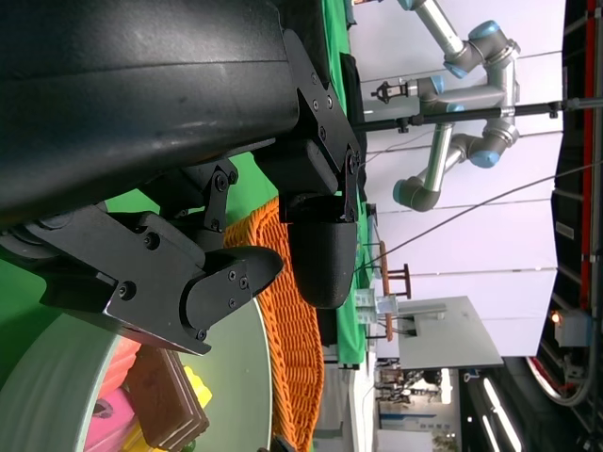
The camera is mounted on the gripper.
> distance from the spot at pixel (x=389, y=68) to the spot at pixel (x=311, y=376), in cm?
approx. 174 cm
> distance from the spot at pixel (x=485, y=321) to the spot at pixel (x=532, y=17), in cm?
approx. 165 cm
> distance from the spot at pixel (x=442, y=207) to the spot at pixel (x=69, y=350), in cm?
approx. 214 cm
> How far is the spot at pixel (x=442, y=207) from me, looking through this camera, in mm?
approx. 2100 mm
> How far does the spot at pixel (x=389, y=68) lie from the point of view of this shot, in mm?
approx. 1881 mm
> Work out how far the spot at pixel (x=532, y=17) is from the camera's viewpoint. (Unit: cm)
approx. 168 cm
